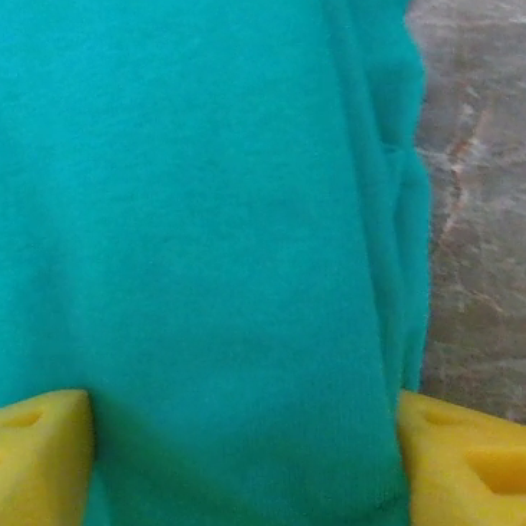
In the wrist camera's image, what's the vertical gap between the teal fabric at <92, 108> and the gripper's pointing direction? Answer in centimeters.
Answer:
up: 4.9
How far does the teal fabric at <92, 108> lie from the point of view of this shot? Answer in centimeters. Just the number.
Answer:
8.3
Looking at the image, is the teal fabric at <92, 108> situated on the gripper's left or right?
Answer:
left
